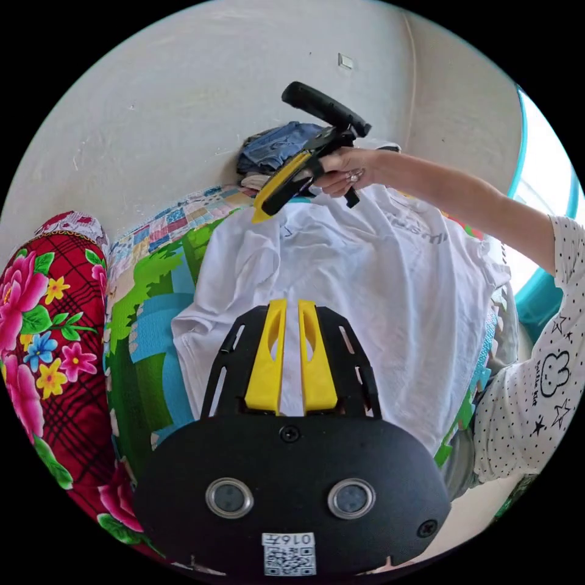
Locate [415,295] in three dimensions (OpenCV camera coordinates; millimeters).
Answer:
(194, -5, 236)

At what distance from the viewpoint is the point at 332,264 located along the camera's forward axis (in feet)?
0.882

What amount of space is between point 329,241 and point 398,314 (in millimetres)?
174

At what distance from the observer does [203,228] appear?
39.1 cm

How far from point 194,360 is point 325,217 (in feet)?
1.166

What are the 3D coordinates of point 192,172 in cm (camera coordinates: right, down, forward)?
(-37.3, -46.0, 46.3)

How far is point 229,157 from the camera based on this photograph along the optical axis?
502 mm

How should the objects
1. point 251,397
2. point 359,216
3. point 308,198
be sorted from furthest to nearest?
point 308,198
point 359,216
point 251,397

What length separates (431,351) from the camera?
183mm

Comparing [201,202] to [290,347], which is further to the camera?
[201,202]

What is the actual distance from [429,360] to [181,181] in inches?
32.61

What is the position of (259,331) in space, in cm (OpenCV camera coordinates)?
(-1.9, 1.8, 9.3)

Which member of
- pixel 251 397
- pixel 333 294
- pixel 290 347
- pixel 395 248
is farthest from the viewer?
pixel 395 248

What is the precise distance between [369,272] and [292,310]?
0.146m

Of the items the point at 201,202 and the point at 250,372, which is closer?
the point at 250,372

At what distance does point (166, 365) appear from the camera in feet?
0.596

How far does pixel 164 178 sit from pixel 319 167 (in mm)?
606

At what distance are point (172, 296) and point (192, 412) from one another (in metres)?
0.195

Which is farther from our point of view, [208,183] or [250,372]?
[208,183]

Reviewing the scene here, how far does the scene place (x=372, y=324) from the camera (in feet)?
0.703

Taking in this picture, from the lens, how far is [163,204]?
0.469m

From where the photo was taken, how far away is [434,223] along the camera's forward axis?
0.365 m

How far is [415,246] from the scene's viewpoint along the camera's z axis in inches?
12.22
